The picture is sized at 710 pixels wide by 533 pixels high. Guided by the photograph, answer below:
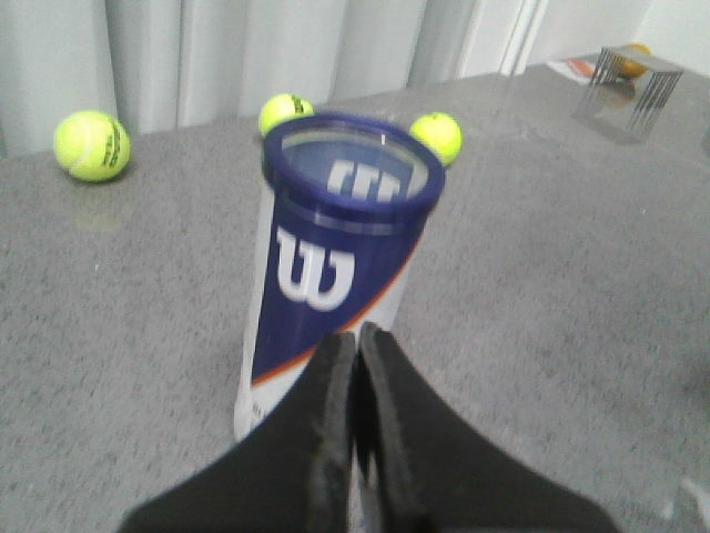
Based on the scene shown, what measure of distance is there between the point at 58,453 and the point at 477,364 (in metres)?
0.29

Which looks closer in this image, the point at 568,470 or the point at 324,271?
the point at 324,271

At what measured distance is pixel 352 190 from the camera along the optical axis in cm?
24.9

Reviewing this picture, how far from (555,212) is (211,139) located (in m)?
0.41

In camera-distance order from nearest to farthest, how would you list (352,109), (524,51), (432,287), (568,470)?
(568,470)
(432,287)
(352,109)
(524,51)

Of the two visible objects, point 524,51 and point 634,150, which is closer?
point 634,150

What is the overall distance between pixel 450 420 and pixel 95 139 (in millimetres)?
493

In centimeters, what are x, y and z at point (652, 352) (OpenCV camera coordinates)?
(25.3, 9.4, 46.8)

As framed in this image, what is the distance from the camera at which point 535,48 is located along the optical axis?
1066mm

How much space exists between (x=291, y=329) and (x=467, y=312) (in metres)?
0.27

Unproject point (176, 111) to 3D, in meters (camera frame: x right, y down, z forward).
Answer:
(-0.209, -0.152, 0.637)

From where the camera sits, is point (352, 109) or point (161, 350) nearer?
point (161, 350)

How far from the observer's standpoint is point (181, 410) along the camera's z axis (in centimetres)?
35.1

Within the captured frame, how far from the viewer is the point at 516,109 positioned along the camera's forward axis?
0.87 m

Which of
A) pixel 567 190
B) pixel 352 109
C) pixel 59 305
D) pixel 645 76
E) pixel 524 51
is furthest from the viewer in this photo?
pixel 645 76

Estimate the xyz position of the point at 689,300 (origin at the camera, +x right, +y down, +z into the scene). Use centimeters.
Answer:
(32.6, 5.7, 53.7)

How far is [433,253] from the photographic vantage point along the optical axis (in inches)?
20.80

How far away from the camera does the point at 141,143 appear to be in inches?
23.60

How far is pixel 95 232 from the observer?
472 mm

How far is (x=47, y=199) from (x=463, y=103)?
602mm

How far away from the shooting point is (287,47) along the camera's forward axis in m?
0.70

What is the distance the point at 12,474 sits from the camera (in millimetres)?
302

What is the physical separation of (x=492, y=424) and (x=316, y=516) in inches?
13.89
